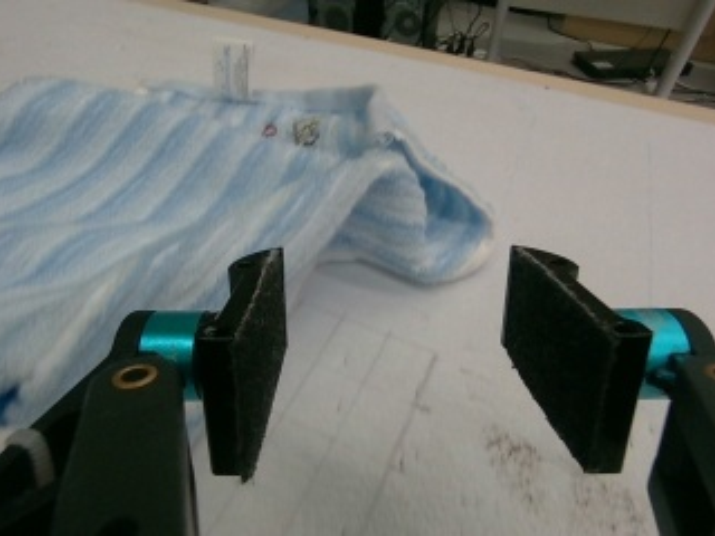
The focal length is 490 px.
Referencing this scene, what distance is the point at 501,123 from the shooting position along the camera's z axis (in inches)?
12.36

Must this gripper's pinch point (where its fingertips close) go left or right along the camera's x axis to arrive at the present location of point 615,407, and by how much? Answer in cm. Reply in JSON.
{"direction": "right", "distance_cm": 3.2}

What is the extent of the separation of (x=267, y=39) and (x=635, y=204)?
0.309 m

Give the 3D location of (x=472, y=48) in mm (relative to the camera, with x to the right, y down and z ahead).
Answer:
(463, -888, 1963)

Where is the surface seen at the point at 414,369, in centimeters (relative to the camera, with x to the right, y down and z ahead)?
(2.1, 3.7, 18.0)

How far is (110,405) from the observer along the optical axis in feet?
0.199

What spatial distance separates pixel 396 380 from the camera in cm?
17.6

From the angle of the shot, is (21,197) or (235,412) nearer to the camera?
(235,412)

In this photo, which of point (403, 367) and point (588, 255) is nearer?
point (403, 367)

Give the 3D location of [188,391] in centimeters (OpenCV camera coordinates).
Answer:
(-2.6, 1.9, 7.5)

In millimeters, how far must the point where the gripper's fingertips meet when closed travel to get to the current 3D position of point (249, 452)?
48

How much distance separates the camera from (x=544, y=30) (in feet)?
7.472

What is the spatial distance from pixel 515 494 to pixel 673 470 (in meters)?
0.091

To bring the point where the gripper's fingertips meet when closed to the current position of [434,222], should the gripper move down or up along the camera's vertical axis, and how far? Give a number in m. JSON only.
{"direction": "up", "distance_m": 0.028}

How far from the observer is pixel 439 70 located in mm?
371

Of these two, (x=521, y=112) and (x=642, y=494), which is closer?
(x=642, y=494)

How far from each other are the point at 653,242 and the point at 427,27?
1611 mm

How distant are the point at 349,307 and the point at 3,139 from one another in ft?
0.677

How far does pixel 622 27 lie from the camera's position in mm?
2019

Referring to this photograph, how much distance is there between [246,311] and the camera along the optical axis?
0.080 m

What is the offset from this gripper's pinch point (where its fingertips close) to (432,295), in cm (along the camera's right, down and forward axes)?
(2.5, 0.5, 9.4)

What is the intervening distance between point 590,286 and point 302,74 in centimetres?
25.1

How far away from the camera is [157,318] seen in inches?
3.18

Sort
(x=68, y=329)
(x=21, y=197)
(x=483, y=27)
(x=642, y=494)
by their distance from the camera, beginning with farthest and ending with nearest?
(x=483, y=27) > (x=21, y=197) > (x=68, y=329) > (x=642, y=494)

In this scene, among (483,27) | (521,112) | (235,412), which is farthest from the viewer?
(483,27)

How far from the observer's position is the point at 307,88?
1.116 feet

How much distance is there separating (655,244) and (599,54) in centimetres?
214.7
